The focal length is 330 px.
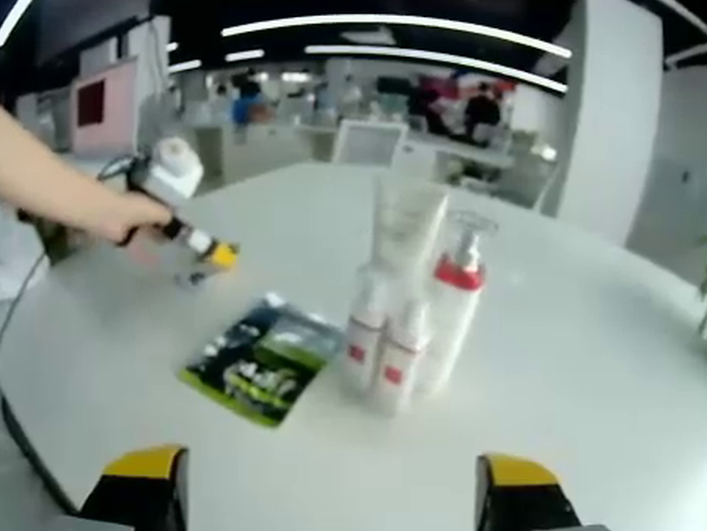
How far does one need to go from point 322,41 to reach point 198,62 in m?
1.808

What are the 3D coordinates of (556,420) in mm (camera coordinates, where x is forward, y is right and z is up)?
(267, 213, -148)

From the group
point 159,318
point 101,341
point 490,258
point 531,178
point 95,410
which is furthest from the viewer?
point 531,178

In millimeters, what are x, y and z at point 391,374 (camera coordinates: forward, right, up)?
(241, 30, -81)

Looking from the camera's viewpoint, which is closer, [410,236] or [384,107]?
[410,236]

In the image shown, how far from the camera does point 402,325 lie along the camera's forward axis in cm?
22.6

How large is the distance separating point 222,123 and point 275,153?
66.0cm

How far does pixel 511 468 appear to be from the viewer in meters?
0.083

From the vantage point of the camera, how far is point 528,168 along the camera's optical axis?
77.74 inches

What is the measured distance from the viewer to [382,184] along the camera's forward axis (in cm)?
24.9

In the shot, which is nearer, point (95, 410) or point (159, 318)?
point (95, 410)

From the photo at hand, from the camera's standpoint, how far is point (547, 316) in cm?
43.7

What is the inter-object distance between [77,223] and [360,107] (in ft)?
13.898

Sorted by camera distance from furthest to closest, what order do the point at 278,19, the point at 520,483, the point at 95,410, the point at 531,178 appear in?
the point at 278,19, the point at 531,178, the point at 95,410, the point at 520,483

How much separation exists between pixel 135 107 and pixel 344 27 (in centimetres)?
406.5

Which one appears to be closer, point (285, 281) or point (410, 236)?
point (410, 236)

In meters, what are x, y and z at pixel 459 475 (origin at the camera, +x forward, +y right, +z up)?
(0.215, 0.088, -0.161)

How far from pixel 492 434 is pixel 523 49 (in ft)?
15.641

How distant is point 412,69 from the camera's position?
143.23 inches

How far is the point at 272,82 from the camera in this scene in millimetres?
3831

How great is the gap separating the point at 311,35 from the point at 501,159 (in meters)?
2.997

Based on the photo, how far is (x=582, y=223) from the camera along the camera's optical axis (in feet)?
7.663

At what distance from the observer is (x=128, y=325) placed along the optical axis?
0.321m
